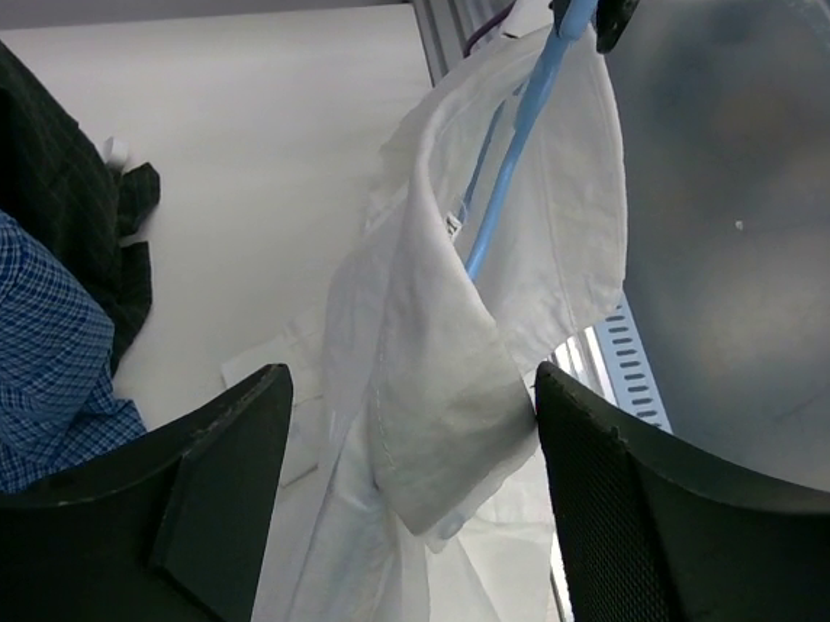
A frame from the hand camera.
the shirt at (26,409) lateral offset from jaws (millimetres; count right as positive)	-242
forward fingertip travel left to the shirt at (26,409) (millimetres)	95
